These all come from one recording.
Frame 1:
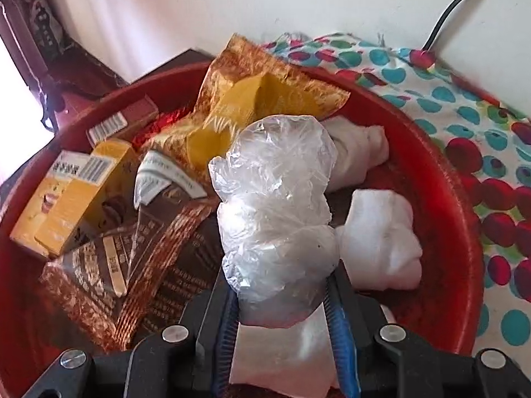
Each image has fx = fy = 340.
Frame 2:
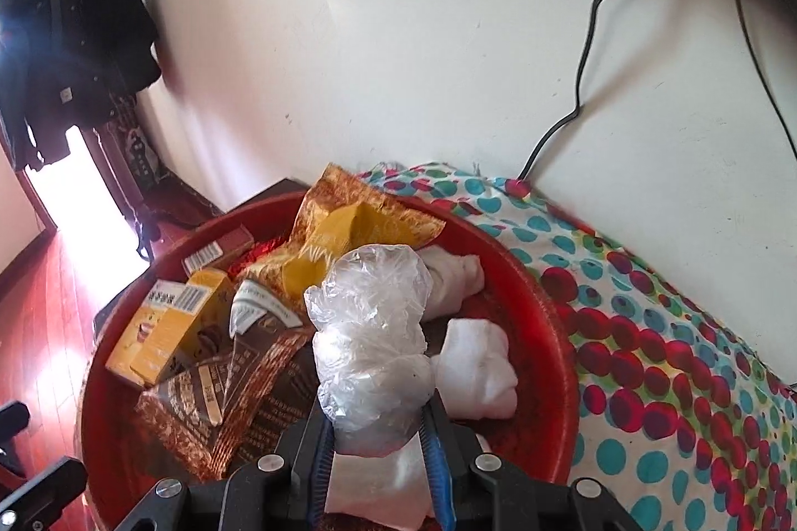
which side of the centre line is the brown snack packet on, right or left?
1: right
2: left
2
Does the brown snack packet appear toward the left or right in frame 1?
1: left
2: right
1
